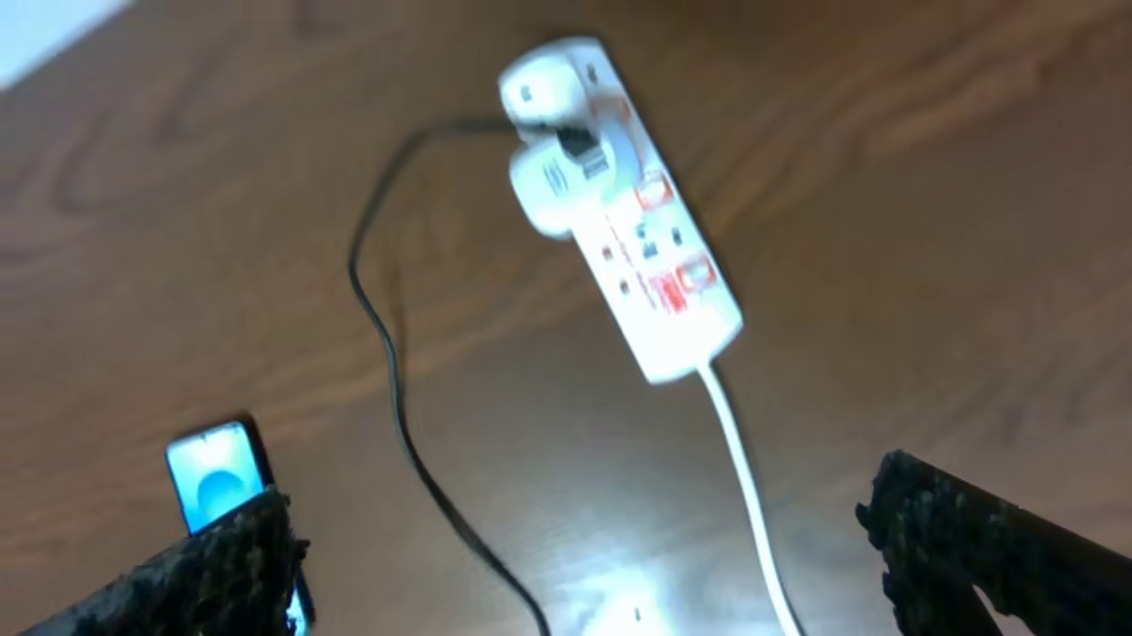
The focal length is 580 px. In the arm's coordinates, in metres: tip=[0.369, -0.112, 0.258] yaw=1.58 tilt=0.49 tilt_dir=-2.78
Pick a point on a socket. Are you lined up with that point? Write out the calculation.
Socket: at (628, 239)
Going straight down, the gripper lands at: (640, 383)
Offset right in the picture ≈ -0.005 m
Offset up in the picture ≈ 0.084 m
Picture right, in the arm's axes = (cos(yaw), sin(yaw)) = (cos(1.58), sin(1.58)) = (-0.009, 1.000)
Picture up, in the arm's axes = (-sin(yaw), cos(yaw)) = (-1.000, -0.009)
Move = offset right × picture right + offset up × picture up = -0.005 × (-0.009, 1.000) + 0.084 × (-1.000, -0.009) = (-0.084, -0.006) m
Goal = tip + move = (0.369, -0.112) + (-0.084, -0.006) = (0.285, -0.118) m
Length of the move = √((-0.084)² + (-0.006)²) = 0.084 m
Lined up (within 0.02 m)? 0.084 ≥ 0.02, so no
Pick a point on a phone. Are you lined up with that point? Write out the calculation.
Phone: at (221, 476)
Going straight down, the gripper lands at: (640, 383)
Offset right in the picture ≈ -0.295 m
Offset up in the picture ≈ -0.074 m
Picture right, in the arm's axes = (cos(yaw), sin(yaw)) = (cos(1.58), sin(1.58)) = (-0.009, 1.000)
Picture up, in the arm's axes = (-sin(yaw), cos(yaw)) = (-1.000, -0.009)
Move = offset right × picture right + offset up × picture up = -0.295 × (-0.009, 1.000) + (-0.074) × (-1.000, -0.009) = (0.077, -0.294) m
Goal = tip + move = (0.369, -0.112) + (0.077, -0.294) = (0.446, -0.406) m
Length of the move = √(0.077² + (-0.294)²) = 0.304 m
Lined up (within 0.02 m)? 0.304 ≥ 0.02, so no
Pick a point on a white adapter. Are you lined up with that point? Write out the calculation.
White adapter: at (563, 177)
Going straight down, the gripper lands at: (640, 383)
Offset right in the picture ≈ -0.037 m
Offset up in the picture ≈ 0.112 m
Picture right, in the arm's axes = (cos(yaw), sin(yaw)) = (cos(1.58), sin(1.58)) = (-0.009, 1.000)
Picture up, in the arm's axes = (-sin(yaw), cos(yaw)) = (-1.000, -0.009)
Move = offset right × picture right + offset up × picture up = -0.037 × (-0.009, 1.000) + 0.112 × (-1.000, -0.009) = (-0.112, -0.038) m
Goal = tip + move = (0.369, -0.112) + (-0.112, -0.038) = (0.257, -0.150) m
Length of the move = √((-0.112)² + (-0.038)²) = 0.118 m
Lined up (within 0.02 m)? 0.118 ≥ 0.02, so no
